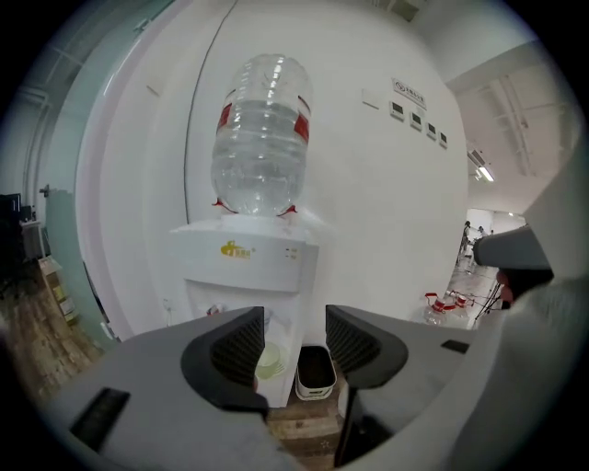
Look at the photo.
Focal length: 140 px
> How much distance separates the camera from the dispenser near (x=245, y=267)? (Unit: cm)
Estimated at 24.6 centimetres.
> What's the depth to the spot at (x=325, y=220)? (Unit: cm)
The spot at (x=325, y=220) sits about 54.2 centimetres away.
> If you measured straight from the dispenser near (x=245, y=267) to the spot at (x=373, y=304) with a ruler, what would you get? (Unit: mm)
Roughly 738 millimetres in a straight line.
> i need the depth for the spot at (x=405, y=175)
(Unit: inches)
Roughly 21.2 inches.
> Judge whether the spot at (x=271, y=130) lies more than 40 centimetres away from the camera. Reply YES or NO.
NO.
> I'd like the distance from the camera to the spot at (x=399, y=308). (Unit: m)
Its depth is about 0.701 metres.
